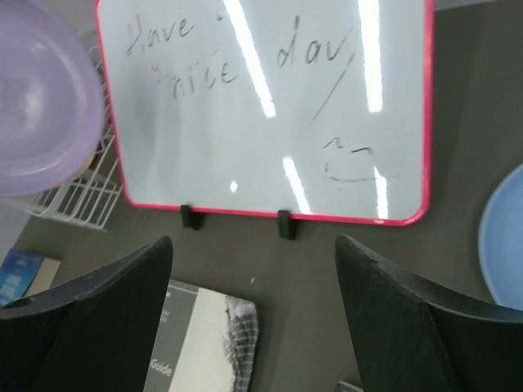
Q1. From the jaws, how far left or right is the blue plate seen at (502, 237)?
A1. 20.1 centimetres right, more or less.

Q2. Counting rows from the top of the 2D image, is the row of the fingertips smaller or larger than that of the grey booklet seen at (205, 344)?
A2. The row number is smaller for the fingertips.

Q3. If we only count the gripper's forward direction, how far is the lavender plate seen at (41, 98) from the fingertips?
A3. 19.9 centimetres.

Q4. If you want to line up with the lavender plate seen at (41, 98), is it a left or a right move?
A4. Easy: left.

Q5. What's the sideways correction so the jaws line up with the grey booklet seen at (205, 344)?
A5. It comes to 5.7 centimetres left.

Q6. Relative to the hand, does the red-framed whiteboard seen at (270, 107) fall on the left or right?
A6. Right.

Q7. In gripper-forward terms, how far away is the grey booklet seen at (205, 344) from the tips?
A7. It's 2.2 centimetres.

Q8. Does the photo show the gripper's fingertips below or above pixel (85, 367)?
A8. In the photo, the gripper's fingertips are above pixel (85, 367).

